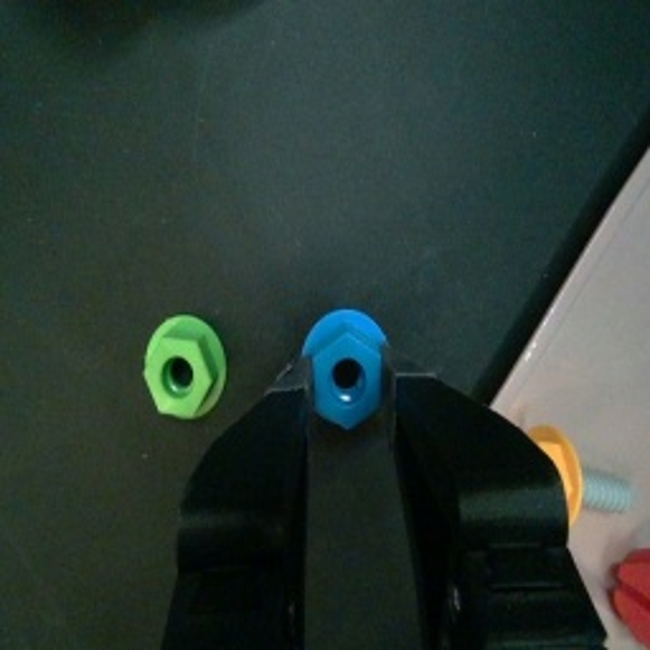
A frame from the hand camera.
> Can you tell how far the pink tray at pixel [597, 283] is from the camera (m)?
Its depth is about 0.174 meters.
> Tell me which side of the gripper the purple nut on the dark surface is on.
There is no purple nut; the loose nut on the dark surface is green, and it lies to the left of the gripper.
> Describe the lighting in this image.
Dim and uneven
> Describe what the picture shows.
A black gripper holds a blue flanged hex nut over a dark surface beside a green one, with a pale surface at the right holding a yellow-orange flanged piece with a grey threaded shaft and part of a red object.
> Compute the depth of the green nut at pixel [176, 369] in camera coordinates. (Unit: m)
Looks like 0.168 meters.
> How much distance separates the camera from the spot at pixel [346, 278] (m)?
0.171 meters, roughly.
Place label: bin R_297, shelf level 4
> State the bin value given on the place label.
R_297
